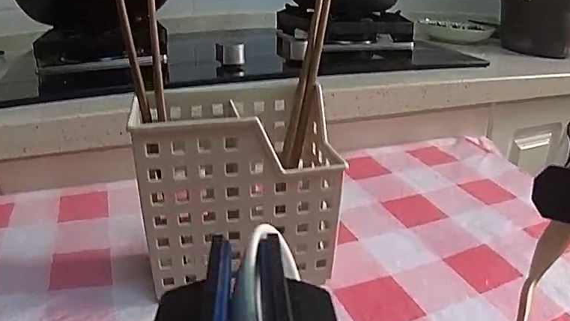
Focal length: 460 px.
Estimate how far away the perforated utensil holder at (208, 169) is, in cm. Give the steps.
True size ~ 14.2 cm
Edges: (139, 197), (342, 178)
Apparent size = sqrt((342 - 139)**2 + (197 - 178)**2) = 204 px
Depth = focal length * true size / apparent size = 460 * 14.2 / 204 = 32.0 cm
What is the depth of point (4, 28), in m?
0.96
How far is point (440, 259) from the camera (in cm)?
38.3
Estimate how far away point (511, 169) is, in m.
0.55
